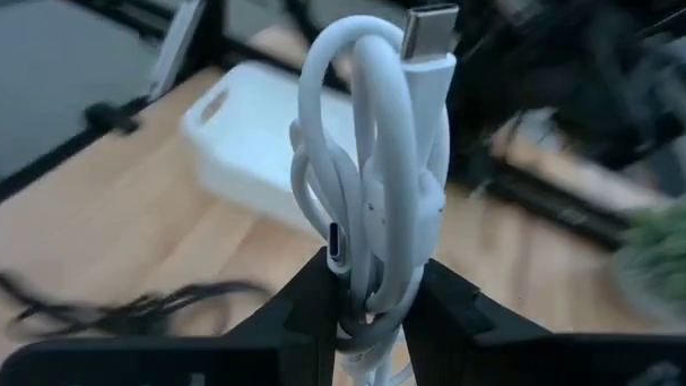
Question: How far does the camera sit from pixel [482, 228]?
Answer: roughly 44.7 cm

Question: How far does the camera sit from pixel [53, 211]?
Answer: roughly 32.2 cm

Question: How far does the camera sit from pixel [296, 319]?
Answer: roughly 6.3 cm

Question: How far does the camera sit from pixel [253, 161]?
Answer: roughly 41.4 cm

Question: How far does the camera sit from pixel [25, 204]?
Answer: roughly 31.8 cm

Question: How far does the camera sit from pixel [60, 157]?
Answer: roughly 36.1 cm

